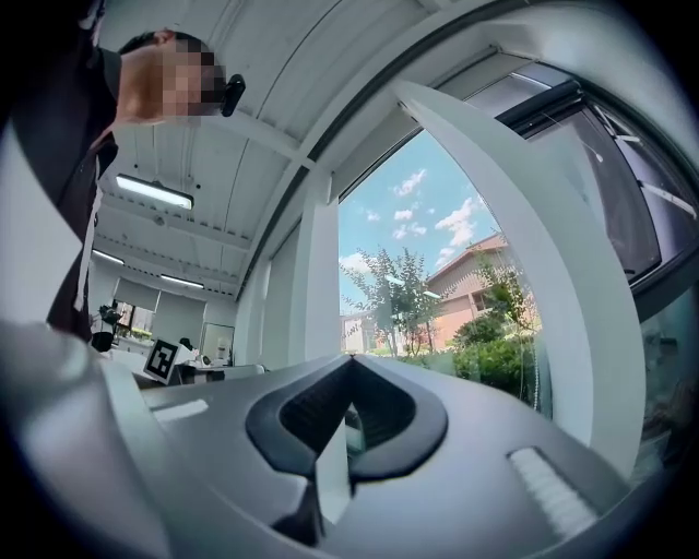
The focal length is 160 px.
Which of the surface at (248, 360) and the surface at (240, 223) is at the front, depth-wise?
surface at (248, 360)

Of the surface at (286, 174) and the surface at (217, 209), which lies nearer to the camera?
surface at (286, 174)

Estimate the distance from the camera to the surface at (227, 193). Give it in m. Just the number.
1.60

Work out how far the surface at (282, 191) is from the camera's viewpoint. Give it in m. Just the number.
1.54

